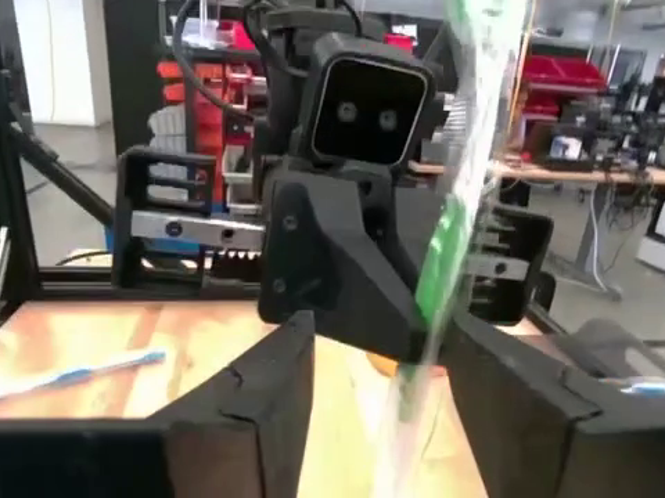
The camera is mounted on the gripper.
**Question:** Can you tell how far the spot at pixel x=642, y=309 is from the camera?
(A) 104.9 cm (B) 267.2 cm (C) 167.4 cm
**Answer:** B

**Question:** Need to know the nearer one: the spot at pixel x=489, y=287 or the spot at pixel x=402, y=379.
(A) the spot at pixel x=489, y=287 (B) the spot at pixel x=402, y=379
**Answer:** B

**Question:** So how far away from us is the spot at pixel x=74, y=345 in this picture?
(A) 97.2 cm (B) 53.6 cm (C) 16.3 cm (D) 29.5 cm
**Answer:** B

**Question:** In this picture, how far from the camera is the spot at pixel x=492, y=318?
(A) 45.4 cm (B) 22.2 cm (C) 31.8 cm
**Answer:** B

